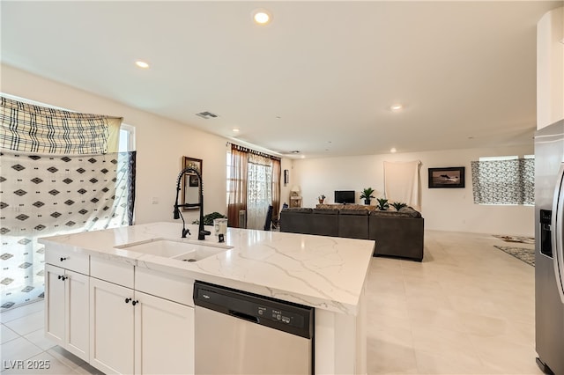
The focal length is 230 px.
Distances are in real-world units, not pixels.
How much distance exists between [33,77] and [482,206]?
958 centimetres

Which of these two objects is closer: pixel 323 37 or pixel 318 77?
pixel 323 37

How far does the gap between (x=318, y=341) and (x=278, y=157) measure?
7.38 m

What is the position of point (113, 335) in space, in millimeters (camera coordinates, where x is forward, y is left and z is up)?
(1395, 1032, -908)

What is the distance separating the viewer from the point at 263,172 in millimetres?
7102

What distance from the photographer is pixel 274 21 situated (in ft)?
5.58

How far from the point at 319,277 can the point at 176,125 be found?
4.14 meters

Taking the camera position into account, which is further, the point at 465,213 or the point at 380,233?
the point at 465,213

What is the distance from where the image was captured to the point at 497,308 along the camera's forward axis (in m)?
2.44

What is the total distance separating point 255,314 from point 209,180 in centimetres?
434

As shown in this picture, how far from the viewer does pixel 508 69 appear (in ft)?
7.68

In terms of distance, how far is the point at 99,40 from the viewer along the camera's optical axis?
75.3 inches

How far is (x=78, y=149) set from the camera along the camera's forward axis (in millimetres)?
2865

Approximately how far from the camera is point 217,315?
39.8 inches

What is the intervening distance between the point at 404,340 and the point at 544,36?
8.39 feet

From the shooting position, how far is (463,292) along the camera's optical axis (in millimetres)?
2803

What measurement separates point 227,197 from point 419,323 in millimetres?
4357

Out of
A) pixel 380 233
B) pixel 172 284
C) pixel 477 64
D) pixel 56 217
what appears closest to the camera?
pixel 172 284

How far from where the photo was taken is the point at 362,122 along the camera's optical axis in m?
4.19

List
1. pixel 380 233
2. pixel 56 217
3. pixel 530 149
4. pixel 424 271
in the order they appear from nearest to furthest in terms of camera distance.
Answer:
pixel 56 217
pixel 424 271
pixel 380 233
pixel 530 149

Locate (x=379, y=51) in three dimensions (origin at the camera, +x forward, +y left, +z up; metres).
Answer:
(2.05, -0.88, 1.23)

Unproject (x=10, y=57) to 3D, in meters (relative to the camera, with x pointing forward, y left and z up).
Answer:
(2.20, 2.62, 1.25)

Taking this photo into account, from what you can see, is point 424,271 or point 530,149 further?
point 530,149
